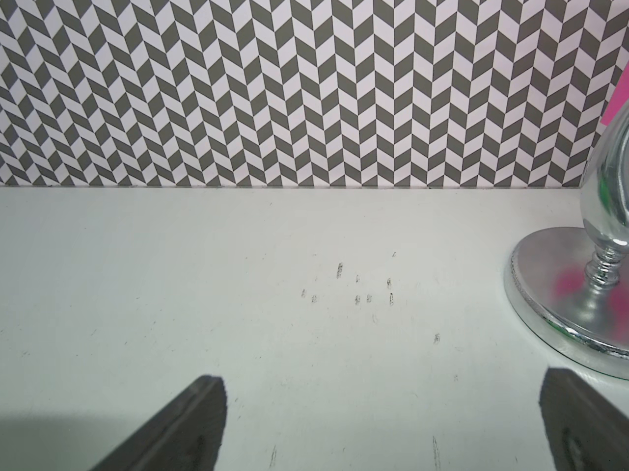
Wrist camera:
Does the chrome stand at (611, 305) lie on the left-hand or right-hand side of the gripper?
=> right
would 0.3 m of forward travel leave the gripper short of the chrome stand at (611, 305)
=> no
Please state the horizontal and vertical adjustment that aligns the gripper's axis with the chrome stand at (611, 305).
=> 0.198 m right; 0.105 m down
